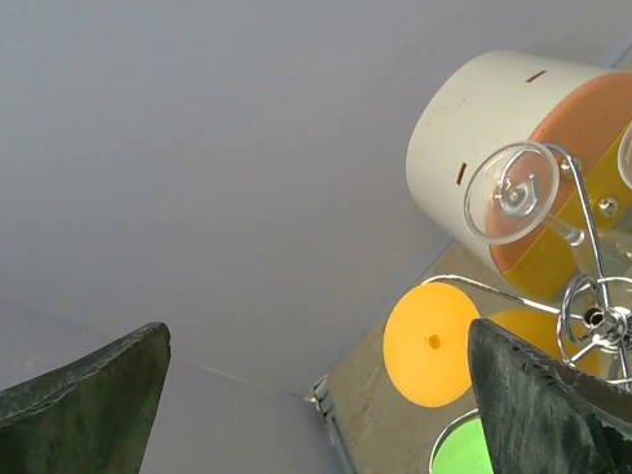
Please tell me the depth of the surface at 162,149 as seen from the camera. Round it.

61 centimeters

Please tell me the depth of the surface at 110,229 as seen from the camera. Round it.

64 centimeters

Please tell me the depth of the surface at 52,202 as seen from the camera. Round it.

60 centimeters

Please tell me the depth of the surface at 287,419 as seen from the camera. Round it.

82 centimeters

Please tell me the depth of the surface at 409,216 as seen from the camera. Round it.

75 centimeters

